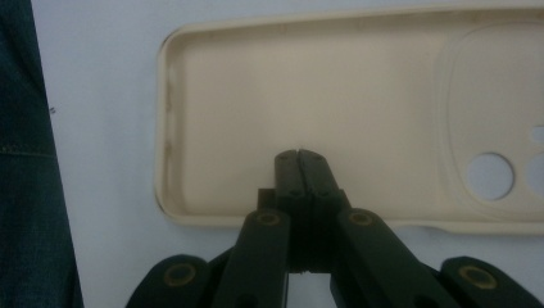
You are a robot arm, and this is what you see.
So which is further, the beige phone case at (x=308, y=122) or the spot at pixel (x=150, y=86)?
spot at pixel (x=150, y=86)
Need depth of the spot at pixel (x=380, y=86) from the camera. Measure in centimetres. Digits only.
9.5
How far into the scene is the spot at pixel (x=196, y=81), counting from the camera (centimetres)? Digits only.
10.6
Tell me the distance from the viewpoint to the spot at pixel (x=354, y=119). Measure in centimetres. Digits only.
9.6
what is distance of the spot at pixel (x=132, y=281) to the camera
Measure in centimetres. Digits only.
12.2
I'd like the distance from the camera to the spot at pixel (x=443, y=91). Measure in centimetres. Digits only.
9.2
